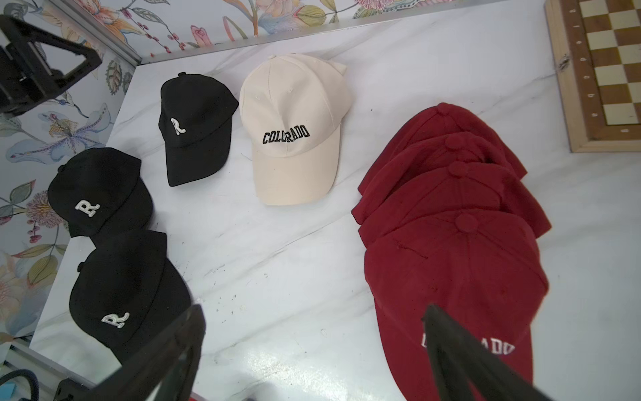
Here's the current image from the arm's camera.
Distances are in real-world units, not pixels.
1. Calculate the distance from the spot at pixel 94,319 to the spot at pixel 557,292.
65.0 cm
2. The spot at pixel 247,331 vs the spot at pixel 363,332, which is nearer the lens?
the spot at pixel 363,332
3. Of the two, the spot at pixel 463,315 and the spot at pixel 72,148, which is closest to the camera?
the spot at pixel 463,315
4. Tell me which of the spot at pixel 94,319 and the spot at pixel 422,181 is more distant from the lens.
the spot at pixel 94,319
